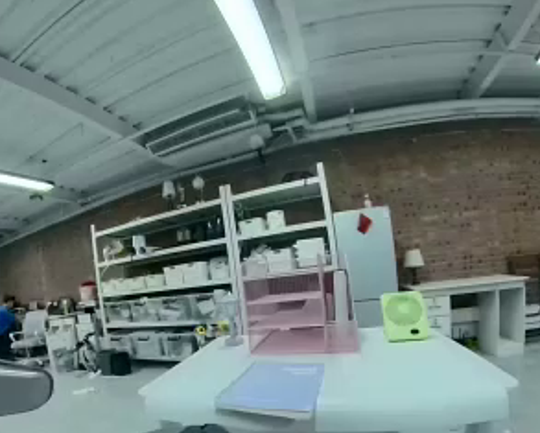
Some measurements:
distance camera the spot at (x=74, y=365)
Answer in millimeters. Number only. 2718
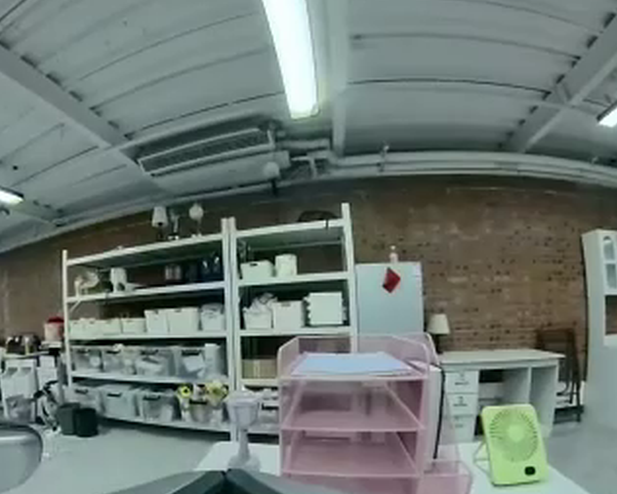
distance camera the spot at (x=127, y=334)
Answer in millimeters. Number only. 2340
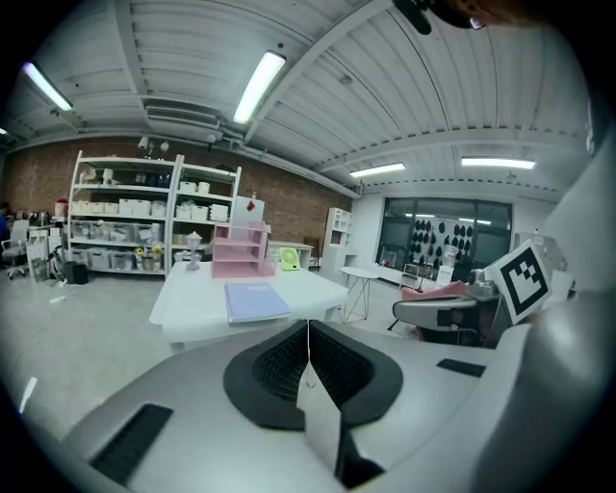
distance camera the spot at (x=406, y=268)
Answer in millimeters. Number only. 3323
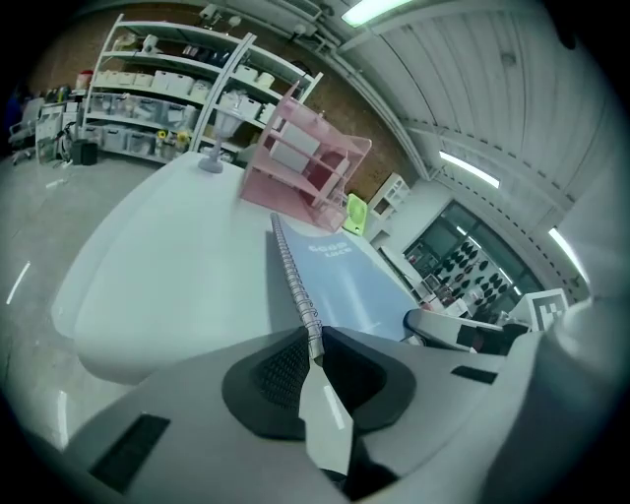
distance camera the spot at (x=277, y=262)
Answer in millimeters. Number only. 232
